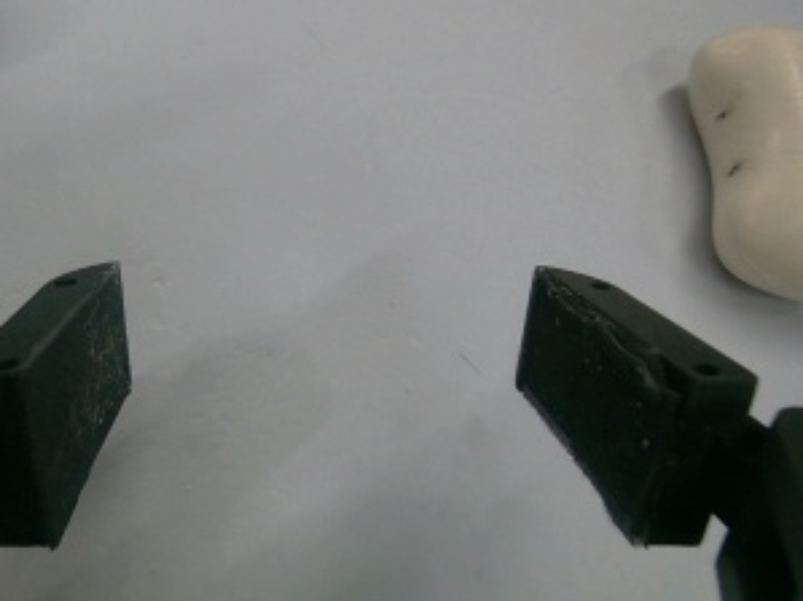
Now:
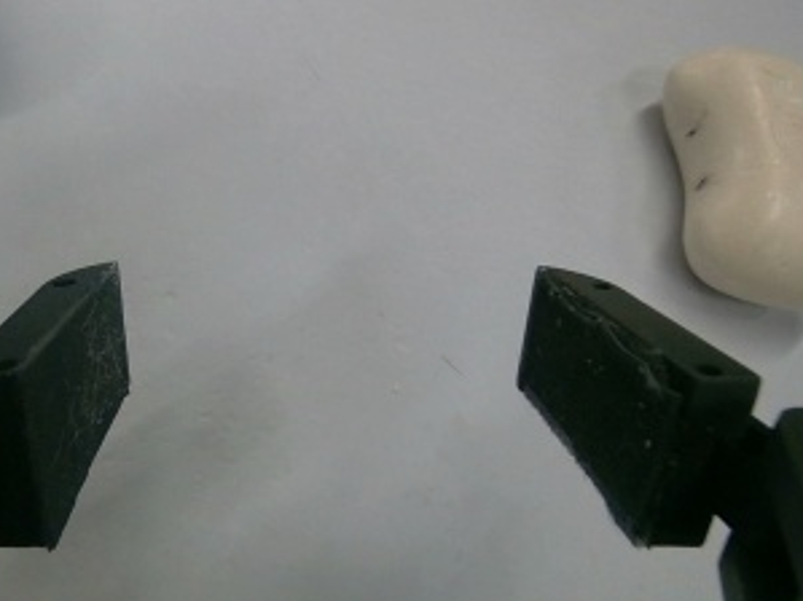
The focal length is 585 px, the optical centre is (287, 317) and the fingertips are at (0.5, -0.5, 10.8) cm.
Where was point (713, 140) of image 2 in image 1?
[747, 123]
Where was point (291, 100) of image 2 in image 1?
[295, 70]
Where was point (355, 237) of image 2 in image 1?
[365, 221]
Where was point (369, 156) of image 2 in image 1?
[378, 134]
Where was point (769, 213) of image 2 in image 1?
out of view
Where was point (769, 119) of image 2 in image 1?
out of view
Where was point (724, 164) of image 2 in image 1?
[759, 149]
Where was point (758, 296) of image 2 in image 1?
[795, 291]
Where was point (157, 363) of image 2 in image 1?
[150, 360]
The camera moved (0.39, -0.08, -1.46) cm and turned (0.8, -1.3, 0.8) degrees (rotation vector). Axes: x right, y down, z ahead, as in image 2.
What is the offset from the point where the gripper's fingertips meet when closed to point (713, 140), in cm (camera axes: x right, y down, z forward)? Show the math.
In image 1: (747, 123)
Lens distortion: small
With the camera's turn undone = (747, 123) rotated by (-0.8, 1.3, -0.8) degrees = (764, 122)
Parallax in x = 764 − 713 = 51 px
Pixels from centre = 764 − 287 = 477 px
Depth = (focal length × move right − pixels from centre × move ahead) ÷ parallax = (585 × 0.39 − 477 × (-1.46)) ÷ 51 = (228.15 − (-696.42)) ÷ 51 = 924.57 ÷ 51 = 18.1 cm
Right of the camera = (x − centre x) × depth ÷ focal length = (713 − 287) × 18.1 ÷ 585 = 13.2 cm
Down from the camera = (y − centre y) × depth ÷ focal length = (140 − 317) × 18.1 ÷ 585 = -5.5 cm
From the fingertips = (right, down, depth) − fingertips = (13.2, -5.5, 18.1) − (0.5, -0.5, 10.8) = (12.7, -5.0, 7.3) cm
Is that point where the fingertips would close? no
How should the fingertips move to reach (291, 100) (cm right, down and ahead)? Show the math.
In image 1: (295, 70)
Lens distortion: small
With the camera's turn undone = (295, 70) rotated by (-0.8, 1.3, -0.8) degrees = (305, 79)
Parallax in y = 79 − 100 = -21 px
Pixels from centre = 79 − 317 = -238 px
Depth = (focal length × move down − pixels from centre × move ahead) ÷ parallax = (585 × (-0.08) − (-238) × (-1.46)) ÷ (-21) = (-46.8 − 347.48) ÷ (-21) = -394.28 ÷ (-21) = 18.8 cm
Right of the camera = (x − centre x) × depth ÷ focal length = (291 − 287) × 18.8 ÷ 585 = 0.1 cm
Down from the camera = (y − centre y) × depth ÷ focal length = (100 − 317) × 18.8 ÷ 585 = -7.0 cm
From the fingertips = (right, down, depth) − fingertips = (0.1, -7.0, 18.8) − (0.5, -0.5, 10.8) = (-0.4, -6.5, 8.0) cm
Is that point where the fingertips would close? no
